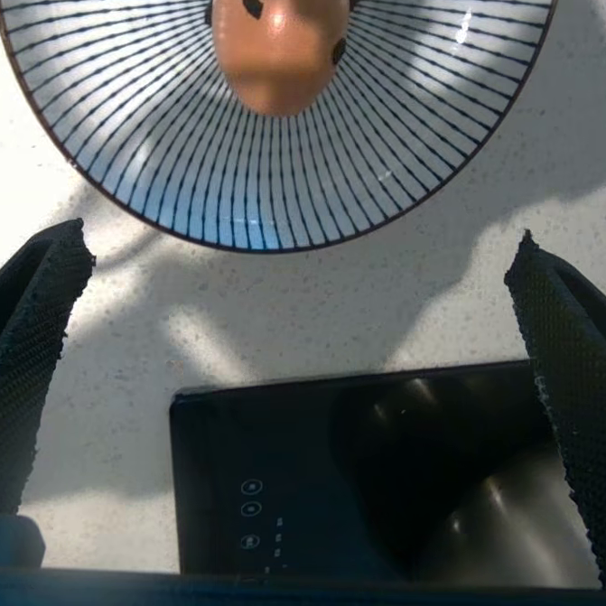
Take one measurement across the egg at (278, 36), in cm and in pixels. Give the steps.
Physical size ≈ 4.1 cm
Opposite edges: (213, 36), (344, 36)
Size in the image = 344 - 213 = 131 px
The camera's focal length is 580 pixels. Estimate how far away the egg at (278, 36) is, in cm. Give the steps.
Depth = focal length × physical size / size in the image = 580 × 4.1 / 131 = 18.2 cm
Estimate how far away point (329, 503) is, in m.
0.35
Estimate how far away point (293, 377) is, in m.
0.31
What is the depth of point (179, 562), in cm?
35.2
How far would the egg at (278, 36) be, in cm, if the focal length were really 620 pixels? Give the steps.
Depth = focal length × physical size / size in the image = 620 × 4.1 / 131 = 19.4 cm
